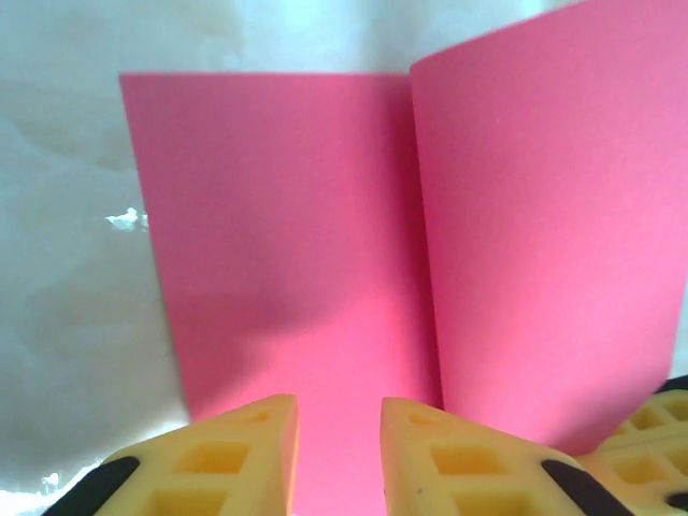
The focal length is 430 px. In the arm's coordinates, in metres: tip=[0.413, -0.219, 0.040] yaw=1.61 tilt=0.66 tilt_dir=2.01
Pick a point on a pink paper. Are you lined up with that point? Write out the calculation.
Pink paper: at (553, 118)
Spot straight below the gripper: (292, 377)
Gap right in the picture ≈ 0.036 m
Gap up in the picture ≈ 0.064 m
Picture right, in the arm's axes = (cos(yaw), sin(yaw)) = (cos(1.61), sin(1.61)) = (-0.039, 0.999)
Picture up, in the arm's axes = (-sin(yaw), cos(yaw)) = (-0.999, -0.039)
Move = gap right × picture right + gap up × picture up = 0.036 × (-0.039, 0.999) + 0.064 × (-0.999, -0.039) = (-0.065, 0.033) m
Target = tip + move = (0.413, -0.219) + (-0.065, 0.033) = (0.348, -0.186) m
Distance to move = √((-0.065)² + 0.033²) = 0.073 m
Lined up (within 0.02 m)? 0.073 ≥ 0.02, so no
